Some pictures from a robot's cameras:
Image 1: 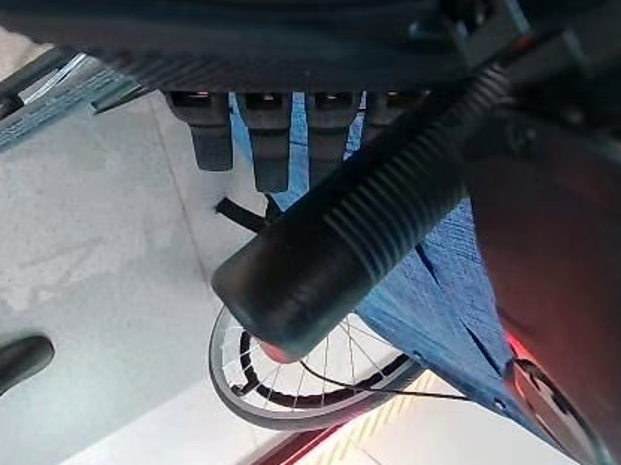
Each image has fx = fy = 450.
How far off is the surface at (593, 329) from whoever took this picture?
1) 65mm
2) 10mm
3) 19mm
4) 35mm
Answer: 1)
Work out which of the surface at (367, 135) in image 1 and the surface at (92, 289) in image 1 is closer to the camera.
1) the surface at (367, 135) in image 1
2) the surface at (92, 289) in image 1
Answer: 1)
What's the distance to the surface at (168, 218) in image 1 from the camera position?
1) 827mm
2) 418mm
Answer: 1)
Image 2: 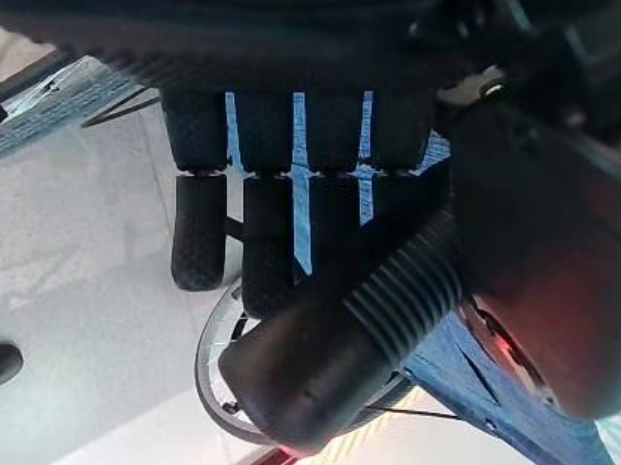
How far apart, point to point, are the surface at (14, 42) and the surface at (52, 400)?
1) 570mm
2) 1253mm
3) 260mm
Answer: 1)
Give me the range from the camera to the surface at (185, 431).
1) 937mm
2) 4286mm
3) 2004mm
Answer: 1)
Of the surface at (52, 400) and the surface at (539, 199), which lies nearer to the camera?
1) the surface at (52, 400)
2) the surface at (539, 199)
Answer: 2)
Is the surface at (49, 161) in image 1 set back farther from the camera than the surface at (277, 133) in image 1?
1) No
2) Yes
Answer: 2)
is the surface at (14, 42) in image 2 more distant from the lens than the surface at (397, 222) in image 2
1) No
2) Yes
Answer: 2)
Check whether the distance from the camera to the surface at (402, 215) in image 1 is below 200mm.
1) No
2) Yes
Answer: 2)
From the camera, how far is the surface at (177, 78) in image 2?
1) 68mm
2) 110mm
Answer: 1)
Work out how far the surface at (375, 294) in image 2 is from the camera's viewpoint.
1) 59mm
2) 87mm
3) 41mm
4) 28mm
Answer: 2)
